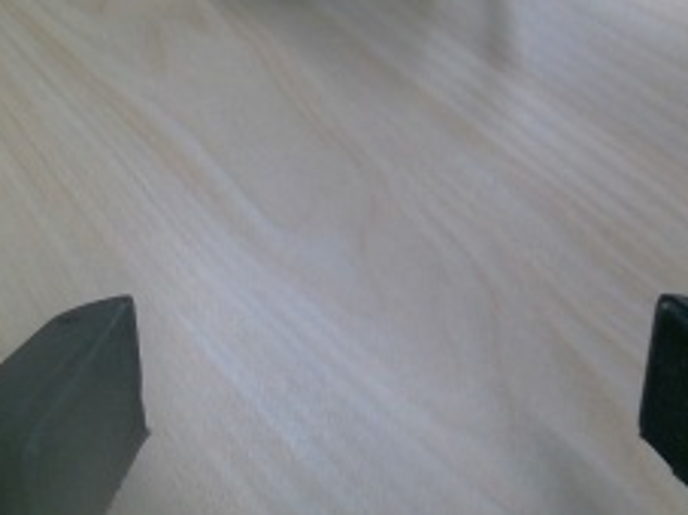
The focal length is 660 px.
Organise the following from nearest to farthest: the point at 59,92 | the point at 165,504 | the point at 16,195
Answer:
the point at 165,504
the point at 16,195
the point at 59,92

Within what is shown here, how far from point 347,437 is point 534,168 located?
8.5 centimetres

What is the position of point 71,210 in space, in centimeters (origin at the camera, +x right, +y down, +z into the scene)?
(-6.8, -1.2, 16.5)

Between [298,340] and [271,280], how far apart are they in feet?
0.057

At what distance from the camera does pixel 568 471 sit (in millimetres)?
123

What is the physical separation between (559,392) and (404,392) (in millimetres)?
31

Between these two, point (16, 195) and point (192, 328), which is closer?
point (192, 328)

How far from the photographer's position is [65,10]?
217 millimetres

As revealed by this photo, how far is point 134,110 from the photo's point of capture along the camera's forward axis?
186 mm

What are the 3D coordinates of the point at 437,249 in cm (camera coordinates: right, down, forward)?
(2.2, -0.2, 15.4)

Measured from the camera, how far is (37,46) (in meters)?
0.206

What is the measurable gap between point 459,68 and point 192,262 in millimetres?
97

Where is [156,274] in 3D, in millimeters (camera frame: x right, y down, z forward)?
(-44, 4, 152)

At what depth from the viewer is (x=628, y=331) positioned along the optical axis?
0.460 feet

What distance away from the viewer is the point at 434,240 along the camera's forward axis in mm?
156

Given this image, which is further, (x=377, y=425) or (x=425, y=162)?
(x=425, y=162)

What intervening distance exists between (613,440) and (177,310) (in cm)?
9.5

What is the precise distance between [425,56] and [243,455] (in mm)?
129

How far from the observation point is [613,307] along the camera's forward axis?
14.4cm

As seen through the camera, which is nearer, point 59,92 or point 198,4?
point 59,92

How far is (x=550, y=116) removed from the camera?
18.0 centimetres

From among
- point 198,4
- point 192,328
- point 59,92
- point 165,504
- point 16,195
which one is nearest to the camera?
point 165,504

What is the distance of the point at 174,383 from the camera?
13.6 cm
